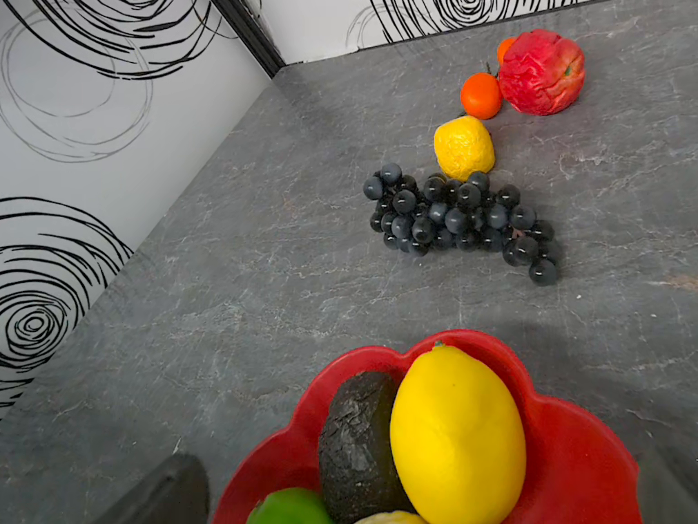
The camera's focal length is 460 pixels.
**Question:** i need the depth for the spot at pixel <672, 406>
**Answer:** 23.7 centimeters

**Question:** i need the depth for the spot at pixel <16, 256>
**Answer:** 70.1 centimeters

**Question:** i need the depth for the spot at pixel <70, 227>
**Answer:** 73.5 centimeters

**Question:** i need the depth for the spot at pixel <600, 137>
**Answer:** 35.6 centimeters

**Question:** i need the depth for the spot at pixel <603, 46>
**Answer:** 41.1 centimeters

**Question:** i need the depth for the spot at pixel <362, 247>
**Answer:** 45.3 centimeters

